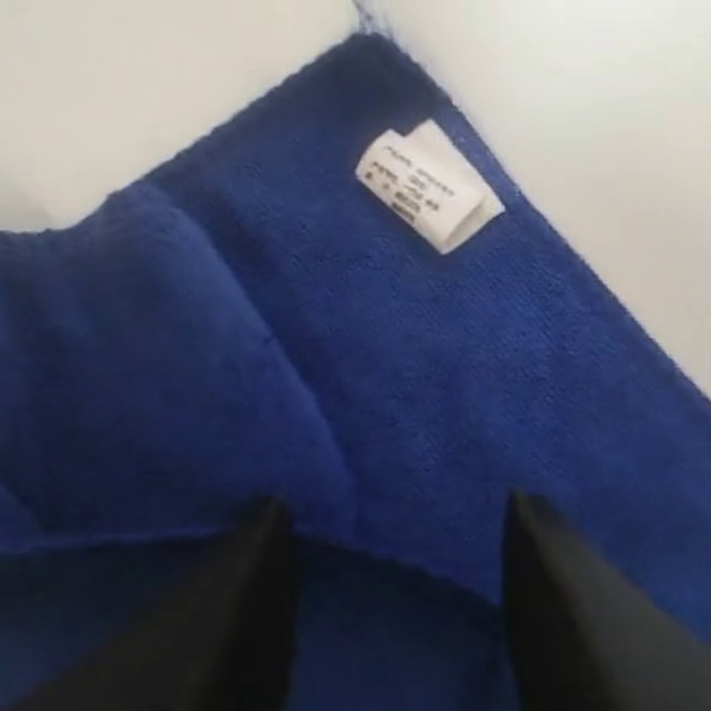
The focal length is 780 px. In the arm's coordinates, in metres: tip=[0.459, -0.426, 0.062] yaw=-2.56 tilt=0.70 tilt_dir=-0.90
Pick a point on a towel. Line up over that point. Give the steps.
Towel: at (517, 364)
Where the gripper would land: (403, 559)
Offset right in the image ≈ 0.022 m
Offset up in the image ≈ 0.035 m
Image right, in the arm's axes = (cos(yaw), sin(yaw)) = (cos(-2.56), sin(-2.56)) = (-0.836, -0.549)
Image up, in the arm's axes = (-sin(yaw), cos(yaw)) = (0.549, -0.836)
Move = offset right × image right + offset up × image up = 0.022 × (-0.836, -0.549) + 0.035 × (0.549, -0.836) = (0.001, -0.041) m
Goal = tip + move = (0.459, -0.426) + (0.001, -0.041) = (0.460, -0.467) m
Distance to move = √(0.001² + (-0.041)²) = 0.041 m
Lined up already (within 0.02 m)? 0.041 ≥ 0.02, so no
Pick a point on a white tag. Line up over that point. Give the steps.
White tag: at (428, 185)
Where the gripper would land: (403, 559)
Offset right in the image ≈ 0.006 m
Offset up in the image ≈ 0.069 m
Image right, in the arm's axes = (cos(yaw), sin(yaw)) = (cos(-2.56), sin(-2.56)) = (-0.836, -0.549)
Image up, in the arm's axes = (-sin(yaw), cos(yaw)) = (0.549, -0.836)
Move = offset right × image right + offset up × image up = 0.006 × (-0.836, -0.549) + 0.069 × (0.549, -0.836) = (0.033, -0.061) m
Goal = tip + move = (0.459, -0.426) + (0.033, -0.061) = (0.492, -0.487) m
Distance to move = √(0.033² + (-0.061)²) = 0.069 m
Lined up already (within 0.02 m)? 0.069 ≥ 0.02, so no
